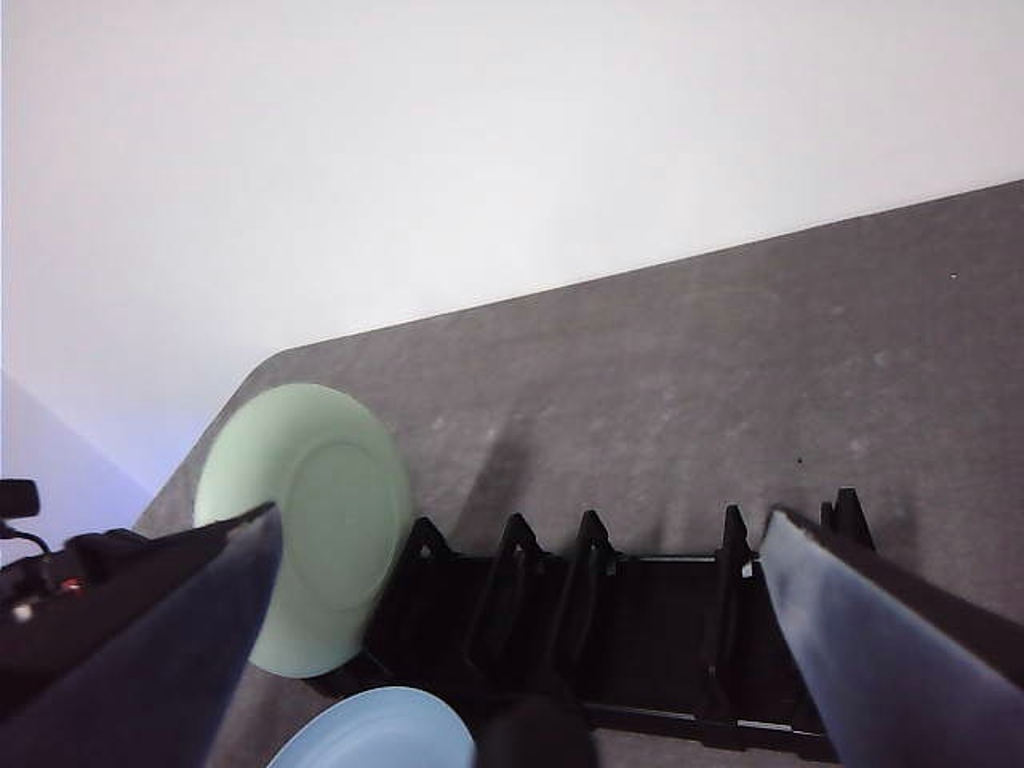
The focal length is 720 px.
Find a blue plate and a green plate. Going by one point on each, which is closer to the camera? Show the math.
Blue plate: pixel (376, 735), depth ≈ 50.3 cm
Green plate: pixel (308, 519), depth ≈ 43.5 cm
Comparison: 43.5 < 50.3
Answer: green plate
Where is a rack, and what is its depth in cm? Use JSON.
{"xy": [624, 632], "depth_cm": 47.4}
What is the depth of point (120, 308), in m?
1.115
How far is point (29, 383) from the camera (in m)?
1.355
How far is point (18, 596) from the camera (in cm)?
43.3
